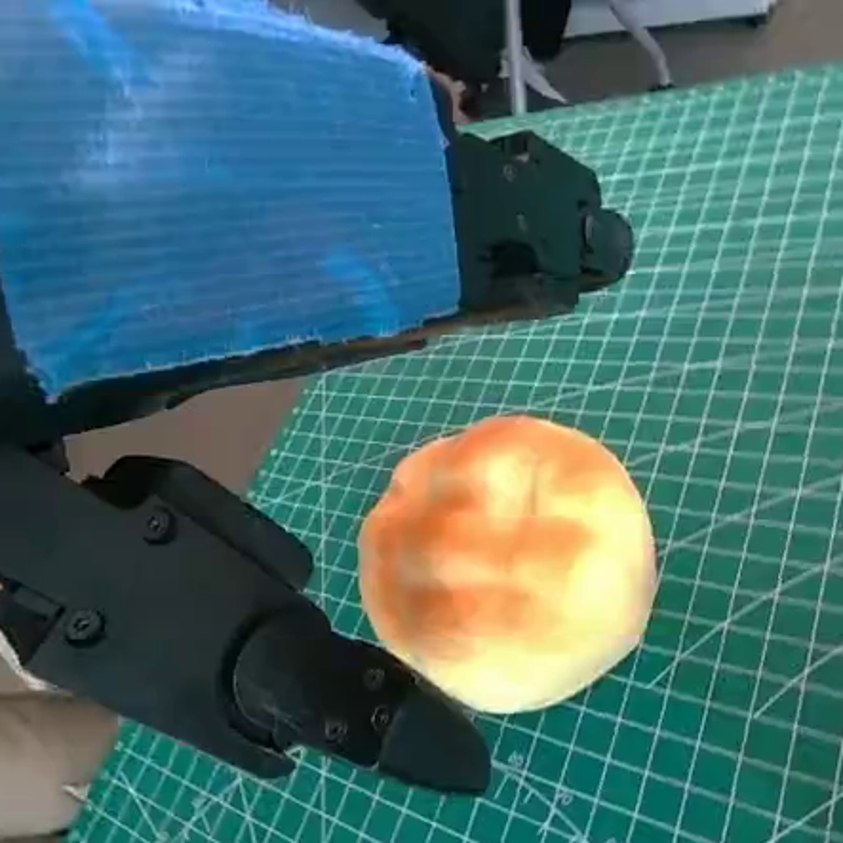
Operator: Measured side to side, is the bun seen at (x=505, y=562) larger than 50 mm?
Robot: Yes.
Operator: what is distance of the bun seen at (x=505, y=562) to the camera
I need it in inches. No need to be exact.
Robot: 7 in.
